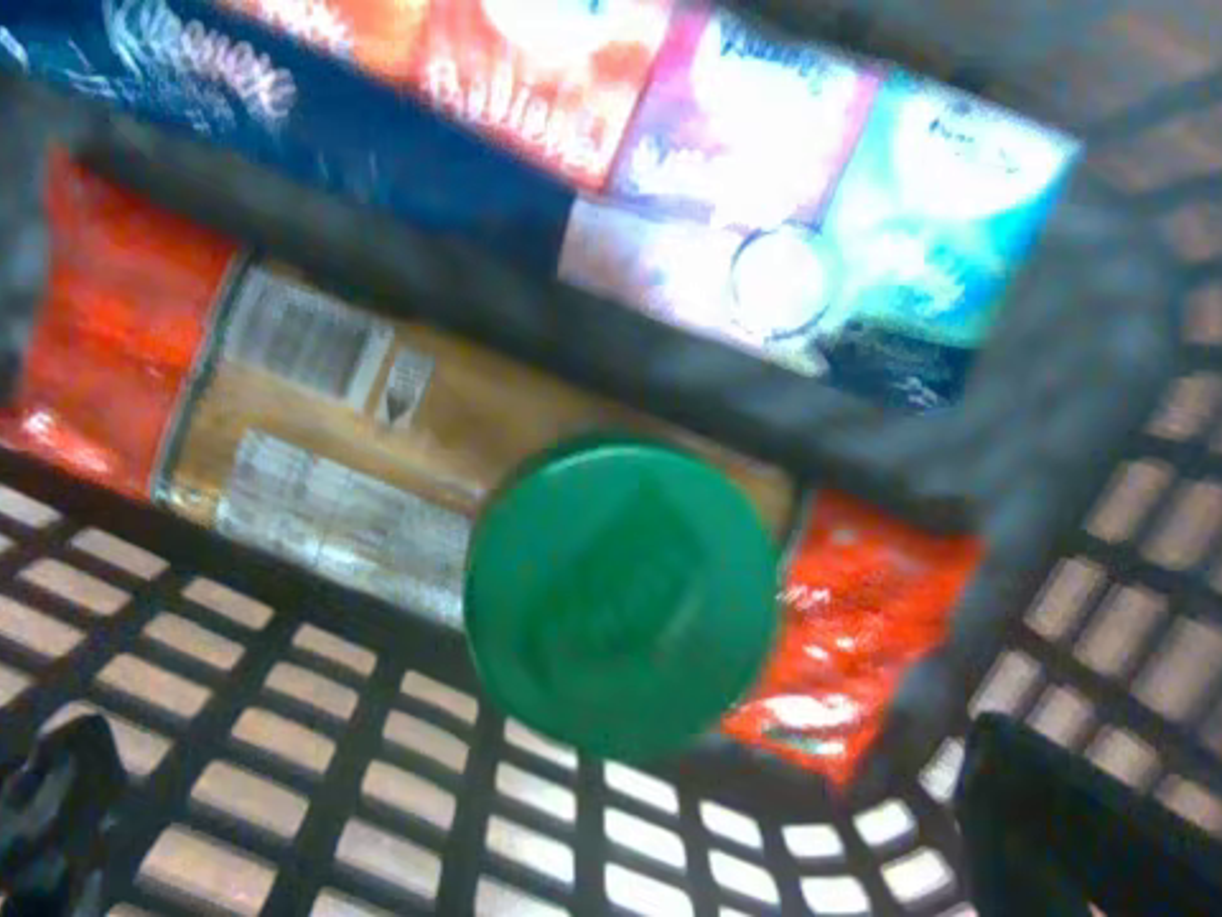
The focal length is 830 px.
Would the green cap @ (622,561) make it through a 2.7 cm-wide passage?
no
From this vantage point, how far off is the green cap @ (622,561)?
Its depth is about 16.2 cm.
